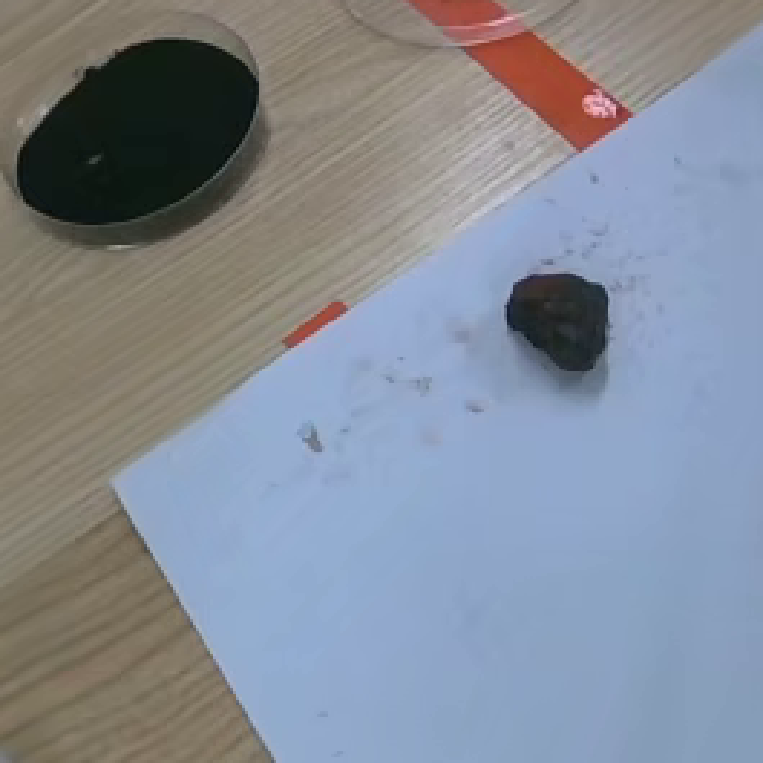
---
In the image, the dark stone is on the right.
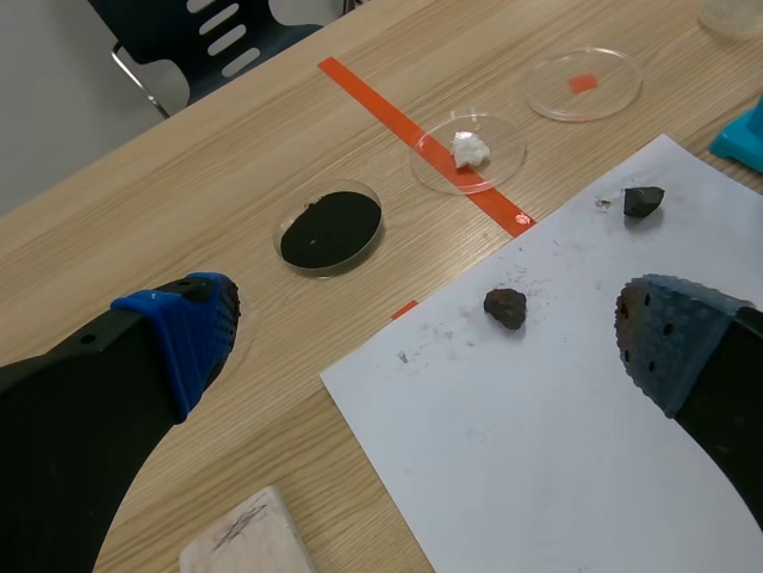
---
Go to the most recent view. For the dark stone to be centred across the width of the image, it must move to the left.
